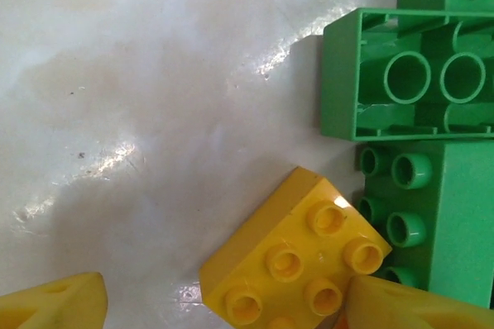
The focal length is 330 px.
[request] Suppose the yellow four-stud lego at pixel 295,265 gets carried past the upturned green brick at pixel 412,78 to its far side. Would it go right or left across the image?
[reply] right
[request] Reading the picture like a line of English text, which of the yellow four-stud lego at pixel 295,265 or the studded green brick at pixel 444,210 would you reach first?
[reply] the yellow four-stud lego
[request] Would pulling the studded green brick at pixel 444,210 to the left bring it closer to the centre of the photo?
[reply] yes
[request] In a Cartesian frame with y pointing up over the image, would subtracting the y of the studded green brick at pixel 444,210 from the y of the yellow four-stud lego at pixel 295,265 give a positive or negative number?
[reply] negative
[request] Scanning the photo bottom row first and moving up, which gets encountered earlier, the yellow four-stud lego at pixel 295,265 or the studded green brick at pixel 444,210?
[reply] the yellow four-stud lego
